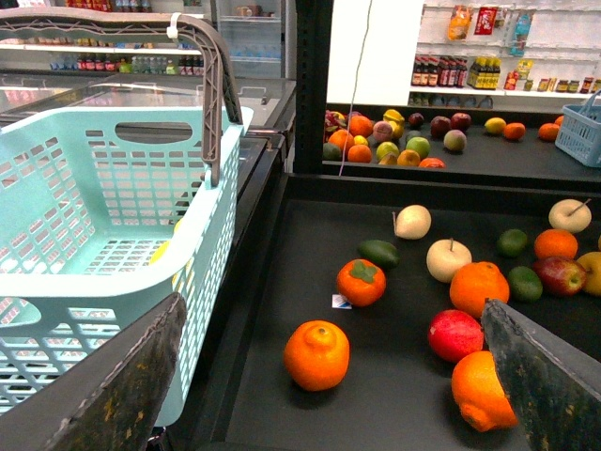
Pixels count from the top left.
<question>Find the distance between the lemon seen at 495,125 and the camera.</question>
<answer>That's 1570 mm.</answer>
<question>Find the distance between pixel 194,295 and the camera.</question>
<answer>That's 319 mm.</answer>
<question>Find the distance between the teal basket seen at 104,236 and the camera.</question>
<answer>That's 559 mm.</answer>
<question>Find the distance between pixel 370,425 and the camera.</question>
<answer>That's 483 mm.</answer>
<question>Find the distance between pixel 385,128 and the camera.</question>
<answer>That's 1415 mm.</answer>
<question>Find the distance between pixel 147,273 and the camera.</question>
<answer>That's 192 mm.</answer>
